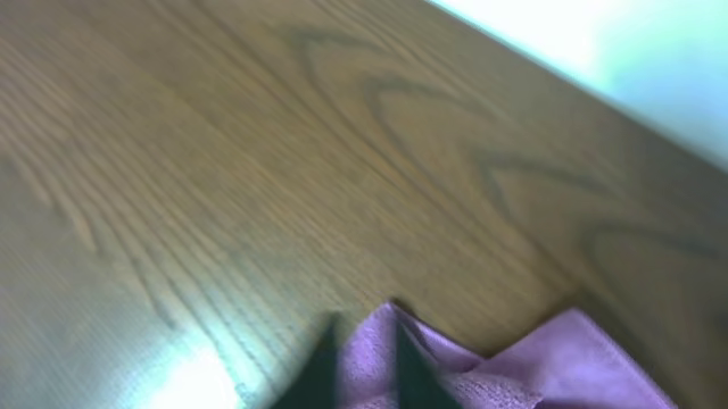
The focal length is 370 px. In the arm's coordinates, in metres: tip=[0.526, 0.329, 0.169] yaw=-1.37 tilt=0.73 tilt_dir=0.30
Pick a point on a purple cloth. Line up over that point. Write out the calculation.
Purple cloth: at (564, 369)
Where the gripper would land: (383, 324)
Error right in the image ≈ 0.117 m
Error up in the image ≈ -0.028 m
Image right, in the arm's axes = (cos(yaw), sin(yaw)) = (cos(-1.37), sin(-1.37)) = (0.199, -0.980)
Image up, in the arm's axes = (-sin(yaw), cos(yaw)) = (0.980, 0.199)
Move = error right × image right + error up × image up = 0.117 × (0.199, -0.980) + (-0.028) × (0.980, 0.199) = (-0.004, -0.120) m
Target = tip + move = (0.526, 0.329) + (-0.004, -0.120) = (0.522, 0.209) m
Distance to move = √((-0.004)² + (-0.120)²) = 0.120 m
Lined up before the move (within 0.02 m)? 0.120 ≥ 0.02, so no
